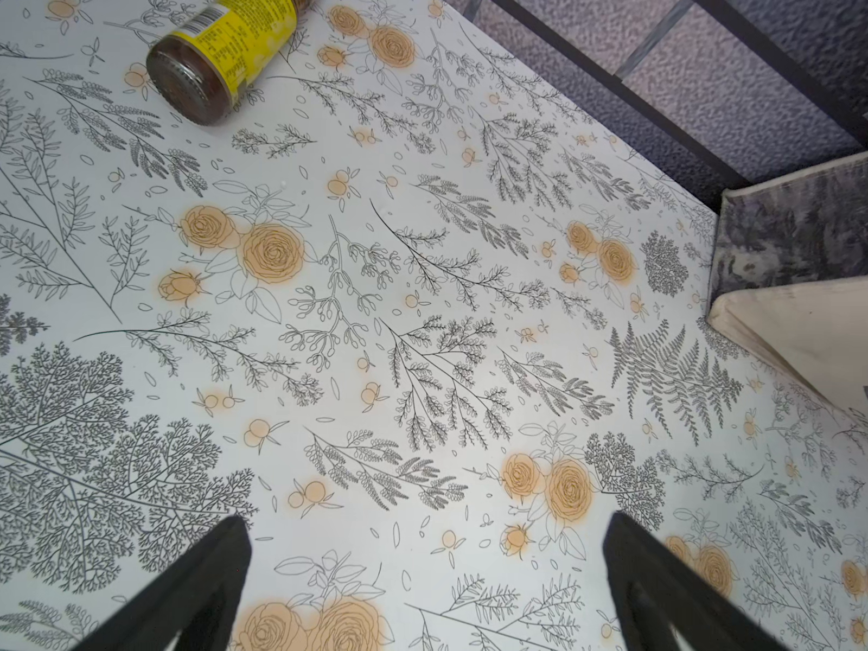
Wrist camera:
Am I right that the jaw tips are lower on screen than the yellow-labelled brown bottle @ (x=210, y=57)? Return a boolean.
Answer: True.
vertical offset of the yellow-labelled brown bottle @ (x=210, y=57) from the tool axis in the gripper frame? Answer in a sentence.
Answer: The up/down offset of the yellow-labelled brown bottle @ (x=210, y=57) from the tool axis, in the gripper's own frame, is 121 mm up.
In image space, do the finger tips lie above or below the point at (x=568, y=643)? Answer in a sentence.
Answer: The finger tips appear above the point at (x=568, y=643) in the photo.
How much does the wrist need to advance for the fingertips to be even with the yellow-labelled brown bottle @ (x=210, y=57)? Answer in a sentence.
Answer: The axial distance from the jaws to the yellow-labelled brown bottle @ (x=210, y=57) is 190 mm.
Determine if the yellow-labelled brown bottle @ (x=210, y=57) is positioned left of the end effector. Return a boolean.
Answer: true
